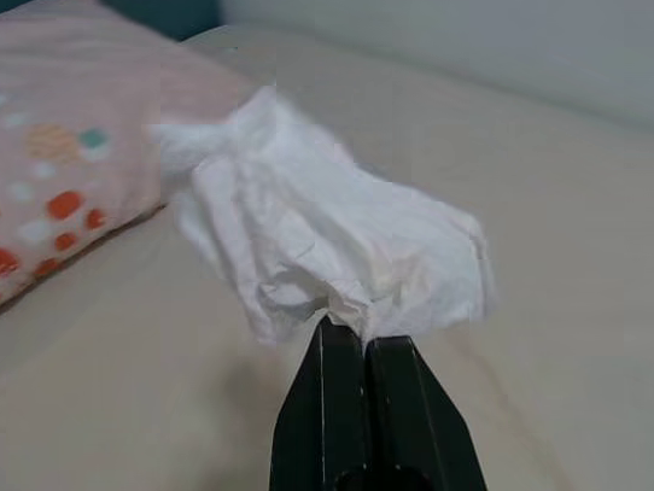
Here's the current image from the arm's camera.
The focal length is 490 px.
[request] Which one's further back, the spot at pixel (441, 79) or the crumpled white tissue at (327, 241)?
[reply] The spot at pixel (441, 79)
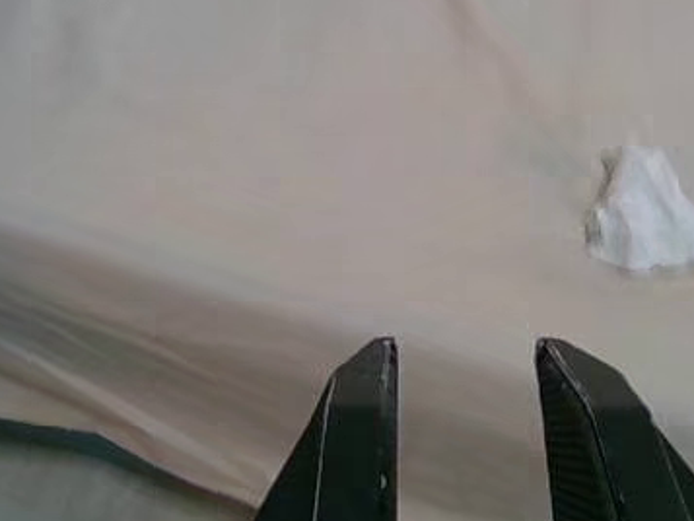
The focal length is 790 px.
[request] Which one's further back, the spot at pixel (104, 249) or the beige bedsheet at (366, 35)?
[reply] The beige bedsheet at (366, 35)
